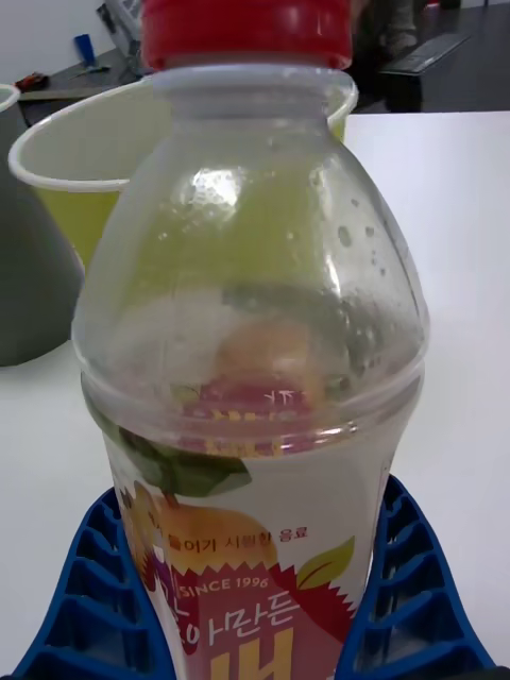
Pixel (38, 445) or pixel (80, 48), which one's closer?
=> I'd say pixel (38, 445).
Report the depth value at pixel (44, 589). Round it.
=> Depth: 28cm.
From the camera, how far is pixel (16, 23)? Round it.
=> I'd say 209cm.
